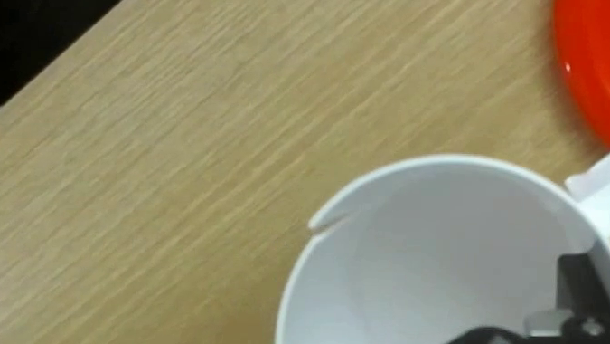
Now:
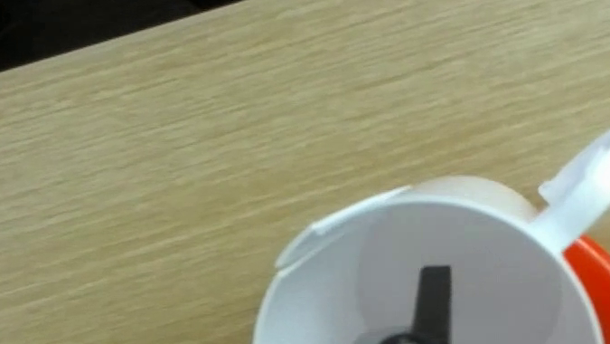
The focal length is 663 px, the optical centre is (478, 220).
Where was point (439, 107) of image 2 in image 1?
out of view
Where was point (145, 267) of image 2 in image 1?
[460, 30]
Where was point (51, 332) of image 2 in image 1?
[400, 123]
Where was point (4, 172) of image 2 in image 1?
out of view
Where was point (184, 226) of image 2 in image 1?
out of view
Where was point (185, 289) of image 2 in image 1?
[505, 34]
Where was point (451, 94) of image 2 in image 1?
out of view
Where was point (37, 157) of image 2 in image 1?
out of view
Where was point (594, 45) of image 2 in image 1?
out of view
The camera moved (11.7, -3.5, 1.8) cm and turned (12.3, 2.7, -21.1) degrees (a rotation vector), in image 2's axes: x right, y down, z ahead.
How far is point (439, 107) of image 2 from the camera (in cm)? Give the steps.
In image 1: out of view, so can't triangulate
Depth ≈ 23.2 cm
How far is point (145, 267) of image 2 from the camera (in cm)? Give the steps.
In image 1: (460, 30)
Lens distortion: small
Without the rotation = (460, 30) rotated by (-12.3, -2.7, 21.1) degrees = (472, 175)
Disparity in x = 472 − 145 = 327 px
Pixels from centre = 472 − 478 = -6 px
Depth = (focal length × move right − pixels from centre × move ahead) / disparity = (663 × 11.7 − (-6) × 1.8) / 327 = (7757.1 − (-10.8)) / 327 = 7767.9 / 327 = 23.8 cm
